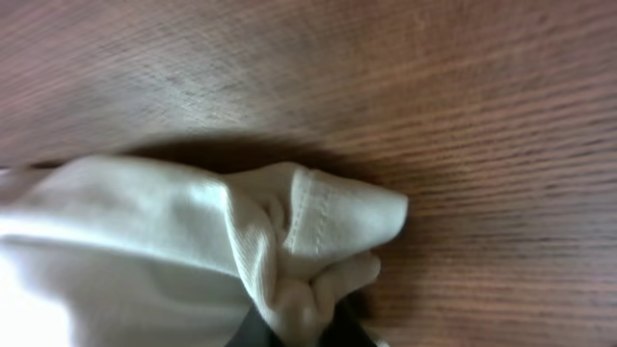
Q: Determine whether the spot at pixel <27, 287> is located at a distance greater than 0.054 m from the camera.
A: yes
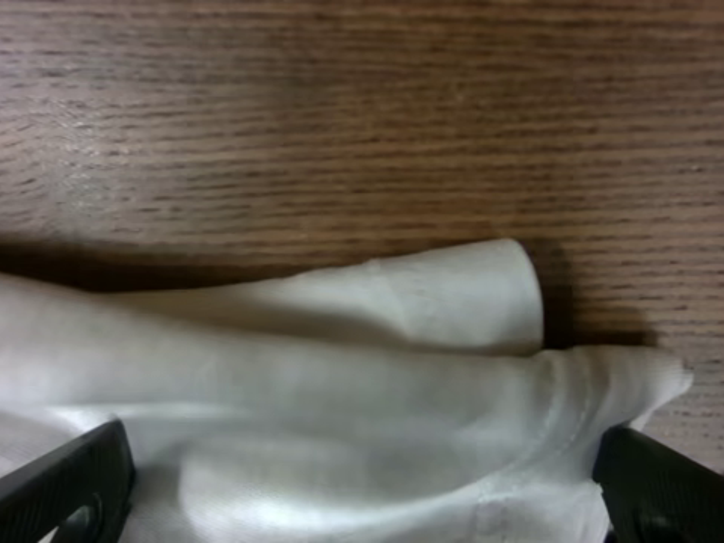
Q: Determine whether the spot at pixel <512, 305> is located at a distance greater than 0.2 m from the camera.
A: no
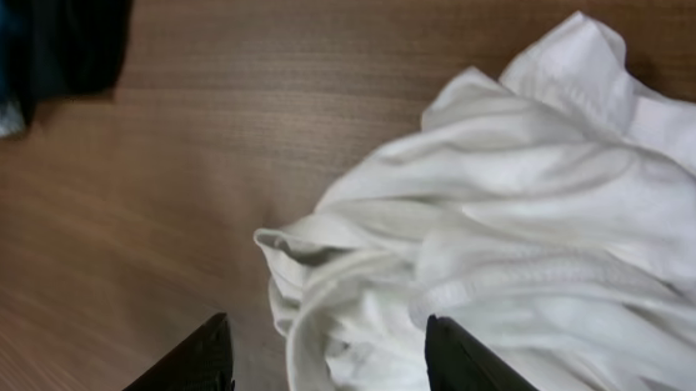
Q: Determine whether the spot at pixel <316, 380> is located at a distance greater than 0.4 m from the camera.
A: no
